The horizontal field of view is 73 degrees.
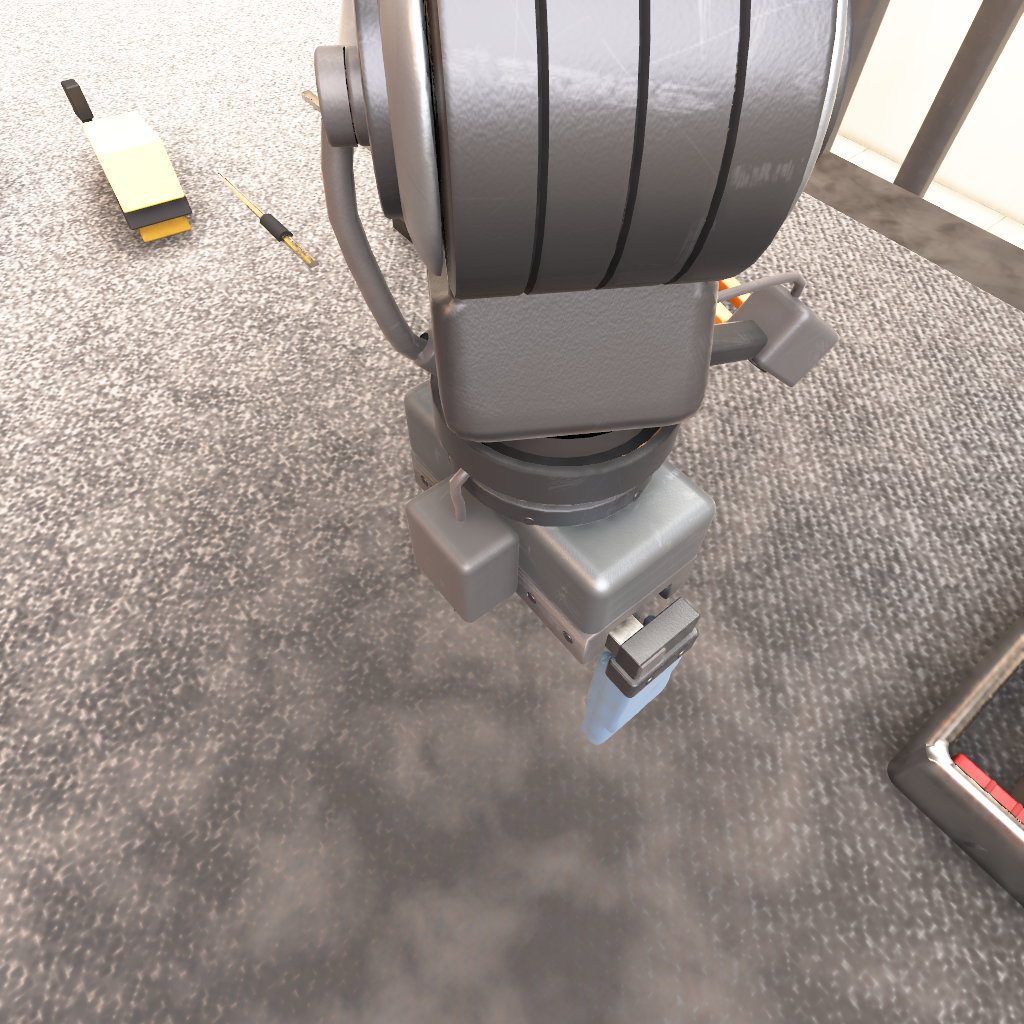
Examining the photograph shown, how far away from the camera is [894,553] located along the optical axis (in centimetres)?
47.6

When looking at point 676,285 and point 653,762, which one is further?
point 653,762

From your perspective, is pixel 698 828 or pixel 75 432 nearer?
pixel 698 828

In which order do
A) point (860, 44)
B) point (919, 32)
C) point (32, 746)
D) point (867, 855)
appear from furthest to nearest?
point (919, 32), point (860, 44), point (32, 746), point (867, 855)

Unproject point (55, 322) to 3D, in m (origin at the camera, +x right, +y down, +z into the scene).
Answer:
(-0.398, -0.165, 0.596)

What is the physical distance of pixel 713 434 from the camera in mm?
536

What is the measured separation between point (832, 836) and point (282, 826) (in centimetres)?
29.9

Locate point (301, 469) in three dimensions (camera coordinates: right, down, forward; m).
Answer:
(-0.157, -0.032, 0.509)

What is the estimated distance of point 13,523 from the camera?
1.567ft

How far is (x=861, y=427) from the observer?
1.780ft

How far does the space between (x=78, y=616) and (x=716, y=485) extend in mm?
443

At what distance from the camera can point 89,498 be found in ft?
1.61

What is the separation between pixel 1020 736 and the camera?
40.5 centimetres

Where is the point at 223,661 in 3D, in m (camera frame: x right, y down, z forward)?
(-0.178, 0.092, 0.423)

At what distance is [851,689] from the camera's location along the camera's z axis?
420 millimetres

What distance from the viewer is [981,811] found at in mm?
342

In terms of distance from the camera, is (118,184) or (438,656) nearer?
(438,656)

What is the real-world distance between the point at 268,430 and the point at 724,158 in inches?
18.87

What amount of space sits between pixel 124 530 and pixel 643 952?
0.42 metres

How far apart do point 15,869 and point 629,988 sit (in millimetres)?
320

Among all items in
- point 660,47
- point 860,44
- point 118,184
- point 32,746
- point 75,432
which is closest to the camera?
point 660,47

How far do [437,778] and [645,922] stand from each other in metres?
0.13

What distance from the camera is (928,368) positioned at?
1.910 feet
